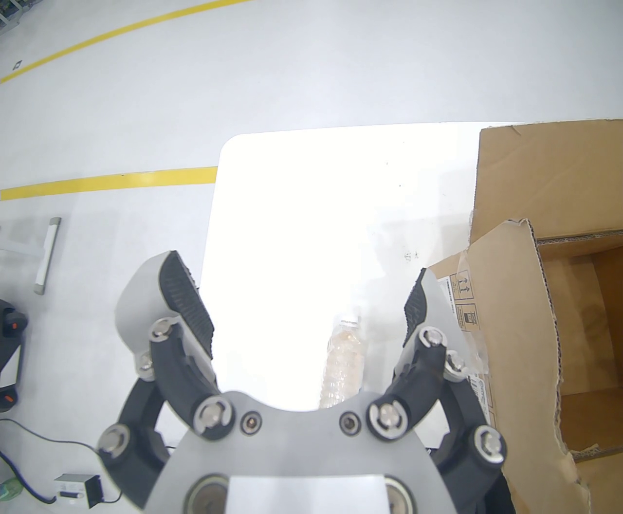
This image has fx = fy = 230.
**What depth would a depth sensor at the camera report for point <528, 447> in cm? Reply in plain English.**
Maybe 17.2cm.

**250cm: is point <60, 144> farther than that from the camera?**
no

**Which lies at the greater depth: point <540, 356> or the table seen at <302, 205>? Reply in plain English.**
The table seen at <302, 205> lies farther out.

